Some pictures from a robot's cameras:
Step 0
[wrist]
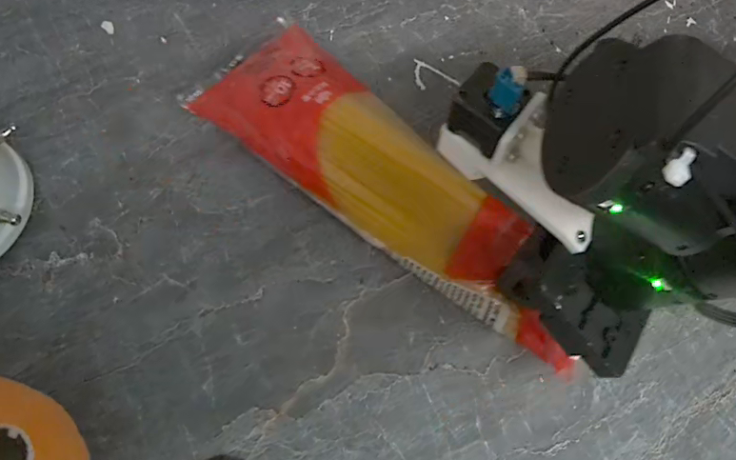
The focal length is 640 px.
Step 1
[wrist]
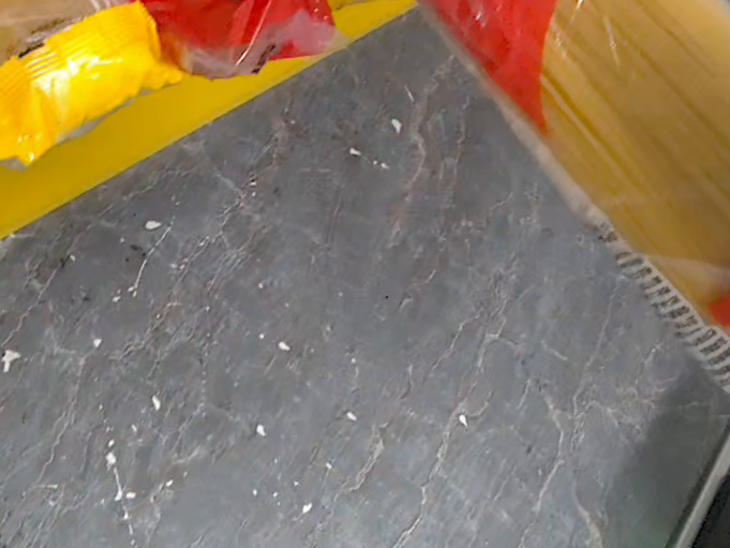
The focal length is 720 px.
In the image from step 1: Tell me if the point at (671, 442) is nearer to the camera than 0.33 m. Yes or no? no
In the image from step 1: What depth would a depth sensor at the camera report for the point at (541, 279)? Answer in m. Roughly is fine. About 0.55 m.
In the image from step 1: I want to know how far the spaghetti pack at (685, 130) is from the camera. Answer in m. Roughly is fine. The spaghetti pack at (685, 130) sits about 0.23 m away.
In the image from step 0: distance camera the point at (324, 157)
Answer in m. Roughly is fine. About 0.41 m from the camera.
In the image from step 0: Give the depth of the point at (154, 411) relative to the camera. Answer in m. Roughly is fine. It's roughly 0.41 m from the lens.
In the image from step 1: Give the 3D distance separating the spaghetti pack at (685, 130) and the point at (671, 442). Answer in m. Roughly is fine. I'd say 0.38 m.
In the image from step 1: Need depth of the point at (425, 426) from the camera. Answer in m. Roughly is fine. I'd say 0.46 m.
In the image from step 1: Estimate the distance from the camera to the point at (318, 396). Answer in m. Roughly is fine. Its depth is about 0.43 m.
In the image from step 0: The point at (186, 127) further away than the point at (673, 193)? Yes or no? yes
